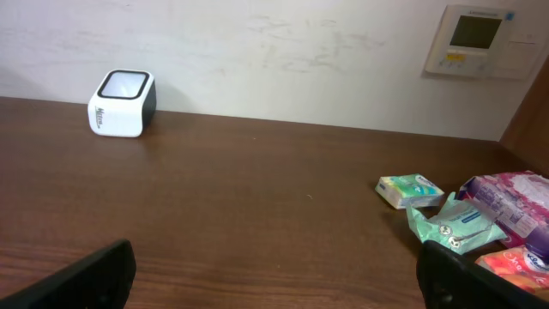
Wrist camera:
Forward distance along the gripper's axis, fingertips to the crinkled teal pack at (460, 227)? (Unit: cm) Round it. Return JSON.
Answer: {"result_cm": 18}
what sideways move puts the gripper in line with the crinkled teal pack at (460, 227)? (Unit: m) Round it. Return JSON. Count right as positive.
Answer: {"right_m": 0.21}
